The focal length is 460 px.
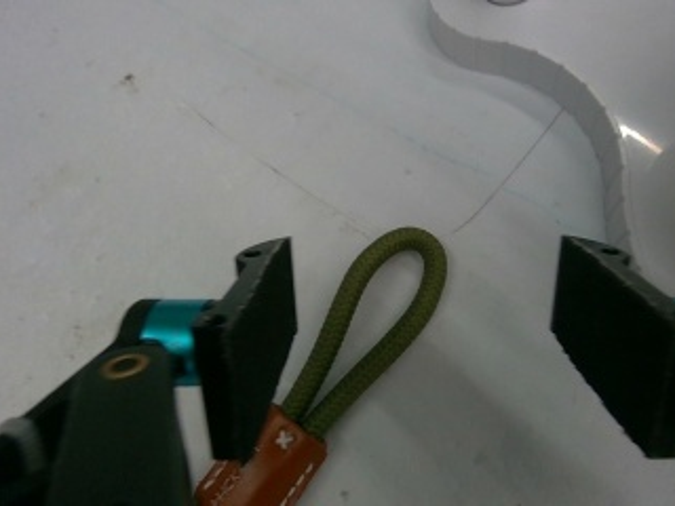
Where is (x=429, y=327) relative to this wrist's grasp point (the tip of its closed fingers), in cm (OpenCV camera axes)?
(0.9, 1.6, 2.3)

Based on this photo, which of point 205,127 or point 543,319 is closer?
point 543,319

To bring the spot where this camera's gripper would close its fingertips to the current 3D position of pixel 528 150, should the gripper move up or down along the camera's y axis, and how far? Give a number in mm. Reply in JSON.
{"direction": "up", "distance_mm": 40}

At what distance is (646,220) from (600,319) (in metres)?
0.052

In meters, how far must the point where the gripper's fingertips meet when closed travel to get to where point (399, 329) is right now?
0.026

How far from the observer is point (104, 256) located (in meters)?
0.178

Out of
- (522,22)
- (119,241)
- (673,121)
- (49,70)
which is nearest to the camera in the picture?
(673,121)

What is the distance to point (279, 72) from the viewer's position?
189 mm

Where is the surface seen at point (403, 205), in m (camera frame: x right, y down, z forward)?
(0.022, -0.016, 0.151)

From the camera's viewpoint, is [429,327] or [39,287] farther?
[39,287]

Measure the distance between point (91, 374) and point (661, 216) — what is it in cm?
13.0

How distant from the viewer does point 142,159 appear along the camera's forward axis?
7.54 inches

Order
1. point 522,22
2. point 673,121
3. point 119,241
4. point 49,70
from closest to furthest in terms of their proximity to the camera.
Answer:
1. point 673,121
2. point 522,22
3. point 119,241
4. point 49,70

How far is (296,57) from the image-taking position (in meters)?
0.190

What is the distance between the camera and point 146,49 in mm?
217

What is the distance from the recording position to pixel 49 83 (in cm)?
22.6

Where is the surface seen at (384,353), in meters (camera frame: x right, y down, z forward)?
(0.014, 0.029, 0.130)

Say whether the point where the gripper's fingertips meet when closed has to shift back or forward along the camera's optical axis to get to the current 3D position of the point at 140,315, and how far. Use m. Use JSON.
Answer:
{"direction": "back", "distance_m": 0.032}

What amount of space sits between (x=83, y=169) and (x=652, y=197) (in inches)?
8.15

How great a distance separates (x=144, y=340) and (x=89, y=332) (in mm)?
108

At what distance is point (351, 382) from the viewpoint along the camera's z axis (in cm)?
12.9

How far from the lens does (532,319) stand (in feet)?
0.416

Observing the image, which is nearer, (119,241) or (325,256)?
(325,256)

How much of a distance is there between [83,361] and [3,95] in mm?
150

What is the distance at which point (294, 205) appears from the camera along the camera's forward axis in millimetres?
163

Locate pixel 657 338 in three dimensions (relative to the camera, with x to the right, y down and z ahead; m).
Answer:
(0.048, 0.013, 0.065)

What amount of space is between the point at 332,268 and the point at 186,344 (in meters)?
0.079
